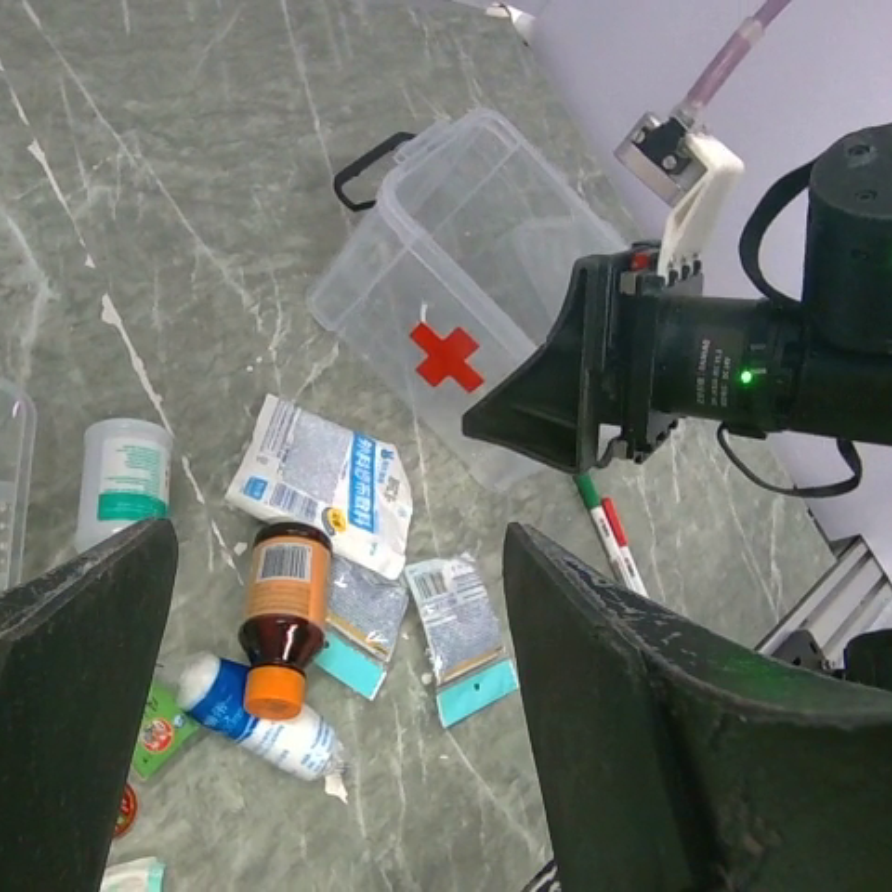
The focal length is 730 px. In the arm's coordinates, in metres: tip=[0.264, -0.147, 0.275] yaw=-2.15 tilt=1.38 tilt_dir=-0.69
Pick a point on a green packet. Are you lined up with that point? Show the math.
Green packet: pixel (168, 725)
Going straight down, the gripper lands at: (110, 707)
Gap right in the picture ≈ 0.024 m
Gap up in the picture ≈ -0.009 m
Picture right, in the arm's axes = (cos(yaw), sin(yaw)) = (cos(-2.15), sin(-2.15)) = (-0.547, -0.837)
Picture up, in the arm's axes = (-sin(yaw), cos(yaw)) = (0.837, -0.547)
Move = gap right · picture right + gap up · picture up = 0.024 · (-0.547, -0.837) + (-0.009) · (0.837, -0.547) = (-0.021, -0.015) m
New position = tip + move = (0.264, -0.147) + (-0.021, -0.015) = (0.243, -0.162) m
Distance to move = √((-0.021)² + (-0.015)²) = 0.026 m
Lined up (within 0.02 m)? 0.026 ≥ 0.02, so no
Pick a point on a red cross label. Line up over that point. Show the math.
Red cross label: pixel (448, 354)
Going straight down, the gripper lands at: (110, 707)
Gap right in the picture ≈ 0.159 m
Gap up in the picture ≈ 0.219 m
Picture right, in the arm's axes = (cos(yaw), sin(yaw)) = (cos(-2.15), sin(-2.15)) = (-0.547, -0.837)
Picture up, in the arm's axes = (-sin(yaw), cos(yaw)) = (0.837, -0.547)
Move = gap right · picture right + gap up · picture up = 0.159 · (-0.547, -0.837) + 0.219 · (0.837, -0.547) = (0.096, -0.253) m
New position = tip + move = (0.264, -0.147) + (0.096, -0.253) = (0.360, -0.400) m
Distance to move = √(0.096² + (-0.253)²) = 0.271 m
Lined up before moving (within 0.02 m)? 0.271 ≥ 0.02, so no
